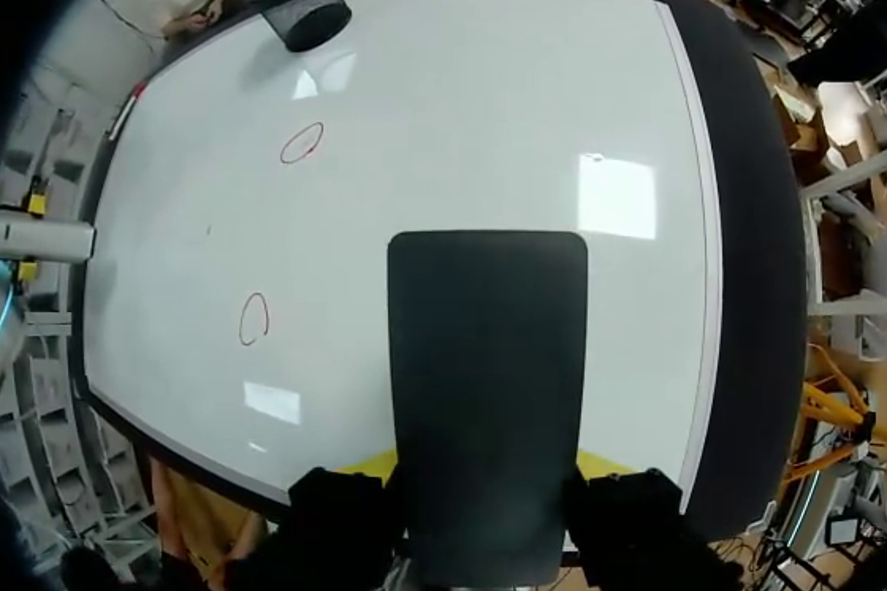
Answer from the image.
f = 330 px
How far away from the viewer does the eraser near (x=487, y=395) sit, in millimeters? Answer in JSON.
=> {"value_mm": 84}
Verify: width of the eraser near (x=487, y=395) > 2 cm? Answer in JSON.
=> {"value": true}
